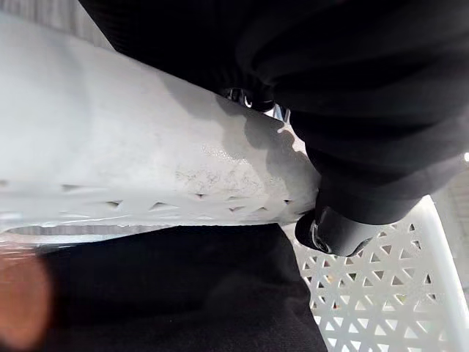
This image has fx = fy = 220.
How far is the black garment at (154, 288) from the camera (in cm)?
10.5
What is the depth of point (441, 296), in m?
0.120
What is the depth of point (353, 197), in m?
0.063
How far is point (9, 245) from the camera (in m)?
0.091
